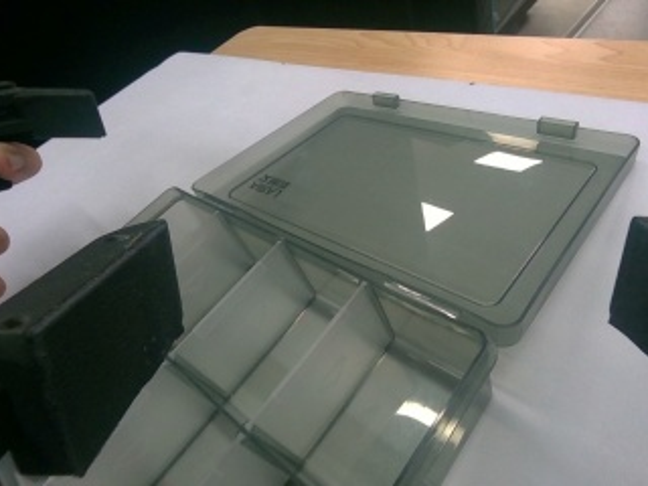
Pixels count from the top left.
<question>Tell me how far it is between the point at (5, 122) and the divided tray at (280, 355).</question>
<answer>18.4 centimeters</answer>
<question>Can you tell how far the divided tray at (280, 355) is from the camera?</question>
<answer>20.2 centimeters</answer>
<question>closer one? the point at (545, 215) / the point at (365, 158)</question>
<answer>the point at (545, 215)</answer>
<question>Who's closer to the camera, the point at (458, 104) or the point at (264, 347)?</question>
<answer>the point at (264, 347)</answer>
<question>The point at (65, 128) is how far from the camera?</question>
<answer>24.6 centimeters</answer>
